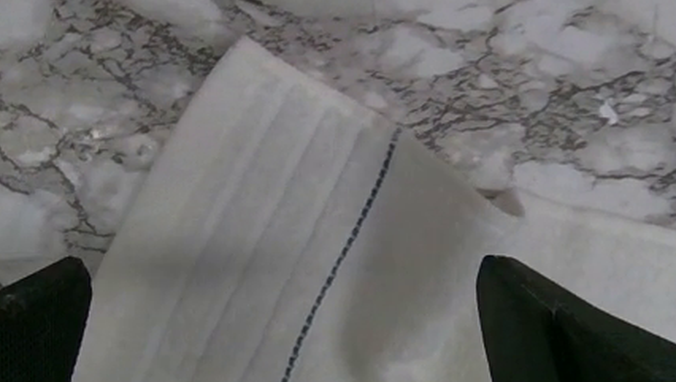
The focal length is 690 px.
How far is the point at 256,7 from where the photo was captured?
9.02 inches

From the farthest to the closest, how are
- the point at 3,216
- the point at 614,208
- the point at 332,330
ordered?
1. the point at 614,208
2. the point at 332,330
3. the point at 3,216

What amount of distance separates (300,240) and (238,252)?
0.070 ft

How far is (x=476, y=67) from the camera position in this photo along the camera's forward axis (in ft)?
0.806

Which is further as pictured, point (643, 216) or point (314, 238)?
point (643, 216)

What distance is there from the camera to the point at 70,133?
21.9 centimetres

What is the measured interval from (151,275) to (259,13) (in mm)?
94

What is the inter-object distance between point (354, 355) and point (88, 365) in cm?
9.0

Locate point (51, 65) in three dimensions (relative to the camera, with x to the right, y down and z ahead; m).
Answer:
(-0.092, -0.040, 0.217)

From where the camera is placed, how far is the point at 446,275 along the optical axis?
0.247 meters

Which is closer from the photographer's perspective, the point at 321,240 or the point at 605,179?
the point at 321,240

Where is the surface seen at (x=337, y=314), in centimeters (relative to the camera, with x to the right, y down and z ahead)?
(0.0, 4.3, 23.9)

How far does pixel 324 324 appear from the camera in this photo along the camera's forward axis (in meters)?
0.238

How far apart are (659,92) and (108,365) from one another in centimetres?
22.1

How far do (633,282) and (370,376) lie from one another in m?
0.106

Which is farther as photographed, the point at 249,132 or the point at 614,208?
the point at 614,208

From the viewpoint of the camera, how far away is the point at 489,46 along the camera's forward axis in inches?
9.70

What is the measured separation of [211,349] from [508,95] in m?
0.137

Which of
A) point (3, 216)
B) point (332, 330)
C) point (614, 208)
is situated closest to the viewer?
point (3, 216)

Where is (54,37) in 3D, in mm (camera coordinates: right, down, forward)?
(-91, -49, 217)

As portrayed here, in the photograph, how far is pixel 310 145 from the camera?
0.235 metres

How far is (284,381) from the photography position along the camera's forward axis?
0.775 feet

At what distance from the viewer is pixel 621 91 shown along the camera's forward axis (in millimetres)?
258
